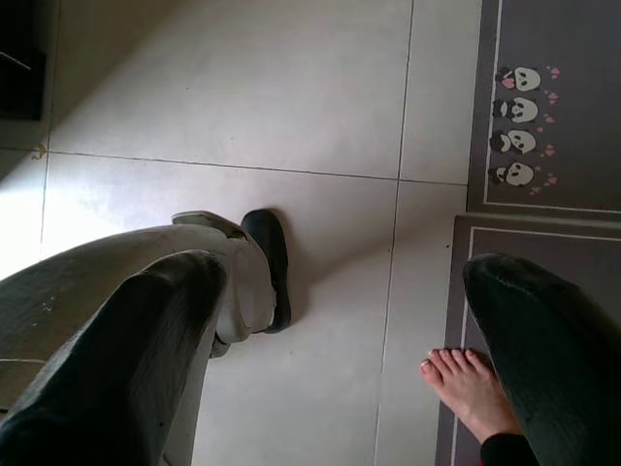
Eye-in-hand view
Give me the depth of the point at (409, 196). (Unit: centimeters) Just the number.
61
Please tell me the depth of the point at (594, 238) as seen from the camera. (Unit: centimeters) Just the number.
59
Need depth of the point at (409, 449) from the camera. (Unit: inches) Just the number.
25
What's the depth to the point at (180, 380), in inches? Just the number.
3
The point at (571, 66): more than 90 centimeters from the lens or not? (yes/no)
no
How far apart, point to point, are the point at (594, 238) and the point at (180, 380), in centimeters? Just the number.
68
